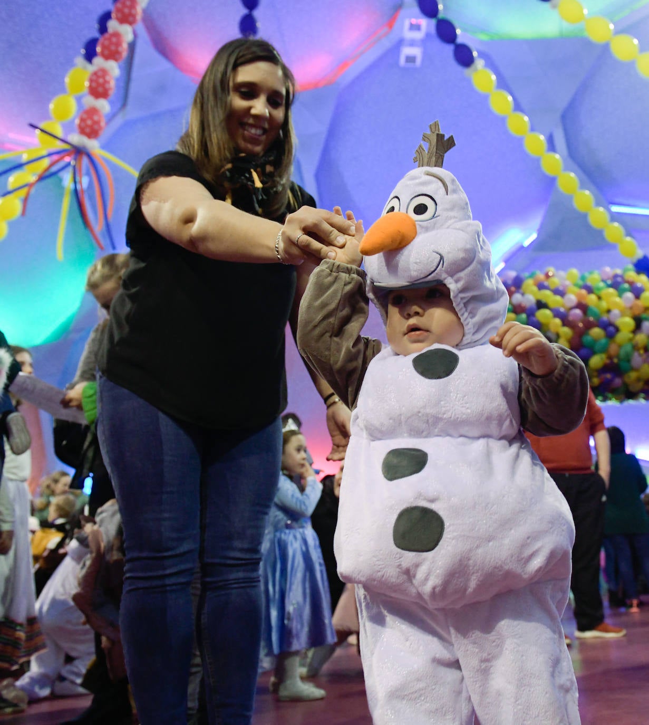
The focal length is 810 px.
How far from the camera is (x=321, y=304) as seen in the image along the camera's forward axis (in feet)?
4.47

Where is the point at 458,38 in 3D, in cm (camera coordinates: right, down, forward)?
(130, -314, 784)

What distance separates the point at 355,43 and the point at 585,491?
5063 millimetres

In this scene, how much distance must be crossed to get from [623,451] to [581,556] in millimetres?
2103

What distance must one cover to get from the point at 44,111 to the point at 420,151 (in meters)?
6.43

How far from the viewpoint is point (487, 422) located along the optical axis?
1236 mm

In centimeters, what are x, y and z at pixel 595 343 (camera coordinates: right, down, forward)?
(155, -11, 461)

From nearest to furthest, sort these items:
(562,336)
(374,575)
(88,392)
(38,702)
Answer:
(374,575) → (88,392) → (38,702) → (562,336)

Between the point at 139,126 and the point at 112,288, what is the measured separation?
5876 mm

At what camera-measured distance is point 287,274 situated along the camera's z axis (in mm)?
1562

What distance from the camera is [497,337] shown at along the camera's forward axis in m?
1.17

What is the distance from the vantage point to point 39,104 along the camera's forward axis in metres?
7.04

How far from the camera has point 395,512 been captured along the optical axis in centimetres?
119

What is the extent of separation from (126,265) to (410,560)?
1566mm

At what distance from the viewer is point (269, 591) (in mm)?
3268

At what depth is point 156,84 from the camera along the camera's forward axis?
7660 millimetres

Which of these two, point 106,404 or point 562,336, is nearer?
point 106,404

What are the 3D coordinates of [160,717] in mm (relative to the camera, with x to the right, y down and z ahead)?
(-267, 576, 1311)

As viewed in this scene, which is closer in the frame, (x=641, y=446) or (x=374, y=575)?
(x=374, y=575)

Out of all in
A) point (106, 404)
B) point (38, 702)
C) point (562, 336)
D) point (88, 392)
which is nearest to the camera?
point (106, 404)

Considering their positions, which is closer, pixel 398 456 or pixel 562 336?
pixel 398 456

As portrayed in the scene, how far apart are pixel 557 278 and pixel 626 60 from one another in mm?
1358

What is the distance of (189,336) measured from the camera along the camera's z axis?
4.75ft
